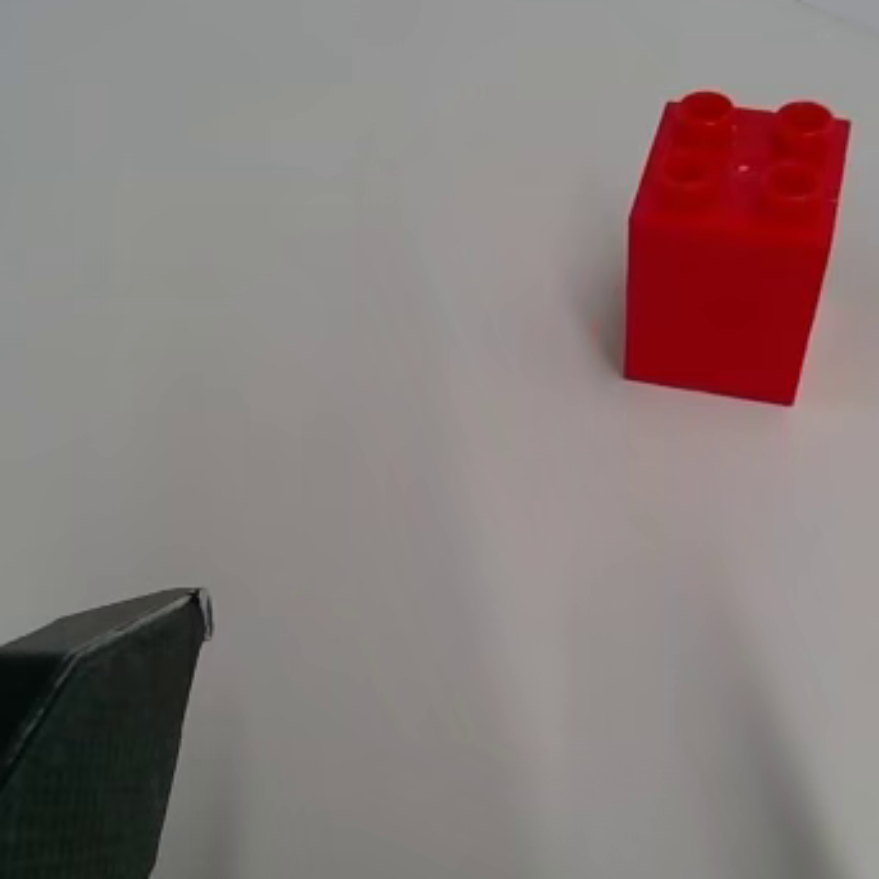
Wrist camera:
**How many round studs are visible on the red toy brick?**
Four studs

**how long is the red cube located at column 734, row 244 actually, not in the image
Tell me briefly.**
It measures roughly 0.047 m.

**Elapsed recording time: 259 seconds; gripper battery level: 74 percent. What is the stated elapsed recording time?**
259 seconds

**Before I pick it up, is the red cube located at column 734, row 244 wider than 0.02 m? Reply YES or NO.**
YES

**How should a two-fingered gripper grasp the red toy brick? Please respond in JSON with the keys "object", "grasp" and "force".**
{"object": "red toy brick", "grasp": "close the fingers on two opposite flat sides", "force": "moderate"}

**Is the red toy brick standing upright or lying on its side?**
The red toy brick is standing upright.

